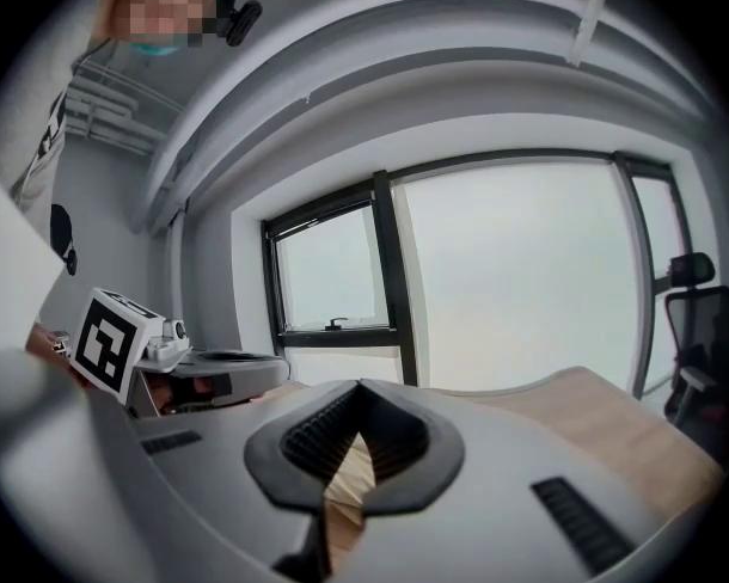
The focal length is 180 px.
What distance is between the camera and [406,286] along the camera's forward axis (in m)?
0.873

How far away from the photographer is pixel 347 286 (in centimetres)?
109.5

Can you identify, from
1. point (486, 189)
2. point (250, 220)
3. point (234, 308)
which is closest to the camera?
point (486, 189)

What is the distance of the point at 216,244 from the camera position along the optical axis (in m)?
1.031

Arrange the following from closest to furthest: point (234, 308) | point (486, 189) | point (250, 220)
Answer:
1. point (486, 189)
2. point (234, 308)
3. point (250, 220)

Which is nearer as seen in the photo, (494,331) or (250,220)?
(494,331)

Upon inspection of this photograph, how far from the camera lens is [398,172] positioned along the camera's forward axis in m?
0.902

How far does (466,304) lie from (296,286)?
3.548 feet

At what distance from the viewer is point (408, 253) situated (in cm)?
93.9

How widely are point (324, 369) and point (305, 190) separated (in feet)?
3.789

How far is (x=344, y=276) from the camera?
1.099 metres

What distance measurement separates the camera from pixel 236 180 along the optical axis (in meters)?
0.956

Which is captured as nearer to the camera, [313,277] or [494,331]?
[494,331]

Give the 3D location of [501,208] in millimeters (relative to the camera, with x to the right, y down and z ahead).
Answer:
(727, -439, 777)

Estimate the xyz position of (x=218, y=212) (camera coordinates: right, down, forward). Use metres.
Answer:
(-1.075, -0.590, 1.036)

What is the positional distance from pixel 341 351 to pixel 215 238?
3.933 ft

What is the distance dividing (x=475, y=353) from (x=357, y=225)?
0.978 m

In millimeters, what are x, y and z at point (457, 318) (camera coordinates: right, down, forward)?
(486, 140, 883)

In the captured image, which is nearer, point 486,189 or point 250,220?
point 486,189

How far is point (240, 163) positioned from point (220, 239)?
546 millimetres

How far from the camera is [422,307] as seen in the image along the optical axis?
0.941 m

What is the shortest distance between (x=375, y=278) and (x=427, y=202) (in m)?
0.521

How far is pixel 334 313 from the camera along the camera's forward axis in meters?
1.138
